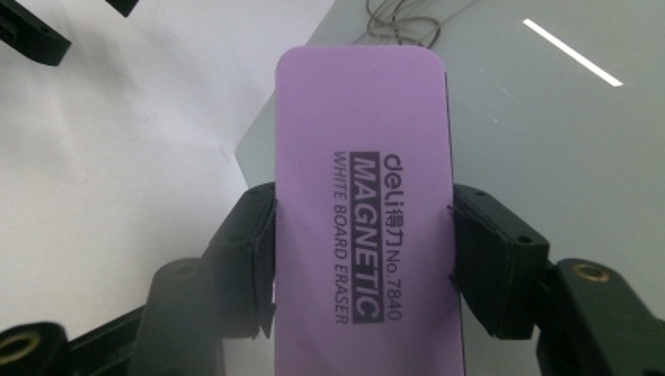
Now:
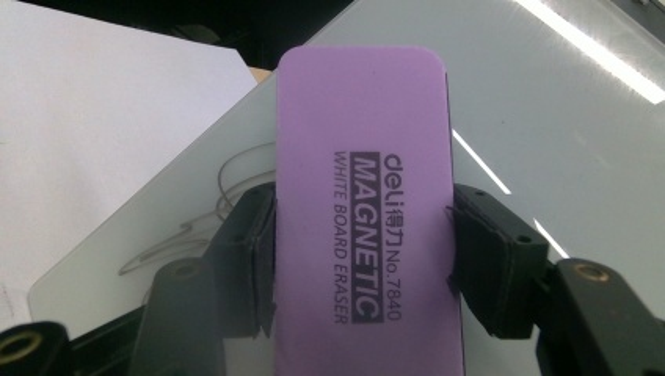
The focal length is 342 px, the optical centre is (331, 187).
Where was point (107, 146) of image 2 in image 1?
[267, 67]
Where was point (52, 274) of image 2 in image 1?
[249, 133]
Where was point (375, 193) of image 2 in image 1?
moved
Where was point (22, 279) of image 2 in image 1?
[230, 144]
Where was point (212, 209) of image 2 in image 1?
[363, 33]
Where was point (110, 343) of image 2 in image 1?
on the gripper
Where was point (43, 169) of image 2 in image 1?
[230, 81]
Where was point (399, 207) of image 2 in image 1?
moved
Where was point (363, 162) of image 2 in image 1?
moved
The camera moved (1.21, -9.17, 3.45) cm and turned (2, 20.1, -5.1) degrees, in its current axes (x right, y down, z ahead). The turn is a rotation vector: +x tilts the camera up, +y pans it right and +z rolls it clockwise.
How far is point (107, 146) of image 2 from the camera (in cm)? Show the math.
Same point in image 1: (267, 67)
Lens distortion: small
Without the rotation = (267, 67) rotated by (-2, -20.1, 5.1) degrees = (143, 54)
Shift in y = 54 - 146 = -92 px
Pixels from centre = 54 - 187 = -133 px
Depth = (focal length × move down - pixels from centre × move ahead) / shift = (342 × (-9.17) - (-133) × 3.45) / (-92) = (-3136.14 - (-458.85)) / (-92) = -2677.29 / (-92) = 29.1 cm
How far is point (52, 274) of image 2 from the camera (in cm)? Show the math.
Same point in image 1: (249, 133)
Lens distortion: small
Without the rotation = (249, 133) rotated by (-2, -20.1, 5.1) degrees = (111, 123)
Shift in y = 123 - 274 = -151 px
Pixels from centre = 123 - 187 = -64 px
Depth = (focal length × move down - pixels from centre × move ahead) / shift = (342 × (-9.17) - (-64) × 3.45) / (-151) = (-3136.14 - (-220.8)) / (-151) = -2915.34 / (-151) = 19.3 cm
